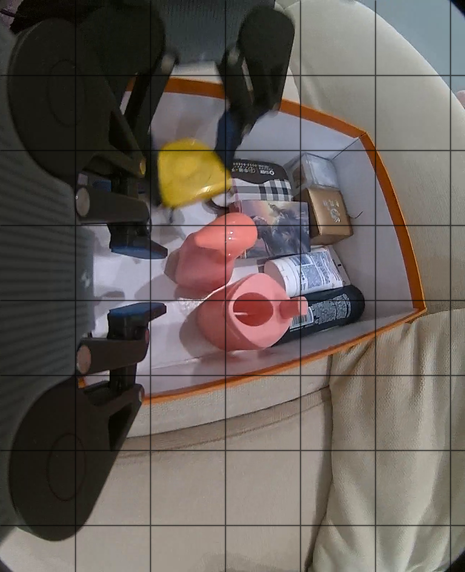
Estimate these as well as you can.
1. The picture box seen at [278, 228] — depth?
Approx. 246 mm.
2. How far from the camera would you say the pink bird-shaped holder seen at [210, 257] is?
Approx. 169 mm.
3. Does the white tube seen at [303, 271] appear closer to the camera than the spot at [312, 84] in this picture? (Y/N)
Y.
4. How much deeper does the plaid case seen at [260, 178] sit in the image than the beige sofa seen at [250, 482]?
Approx. 60 mm.
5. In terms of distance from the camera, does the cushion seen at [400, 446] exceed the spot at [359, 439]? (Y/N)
N.
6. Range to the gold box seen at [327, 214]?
Approx. 257 mm.
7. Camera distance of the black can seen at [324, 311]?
Approx. 246 mm.
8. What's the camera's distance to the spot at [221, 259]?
Approx. 168 mm.
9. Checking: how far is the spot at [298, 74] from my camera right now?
Approx. 432 mm.
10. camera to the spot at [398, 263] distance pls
Approx. 218 mm.
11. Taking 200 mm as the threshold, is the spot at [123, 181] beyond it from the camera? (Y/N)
N.
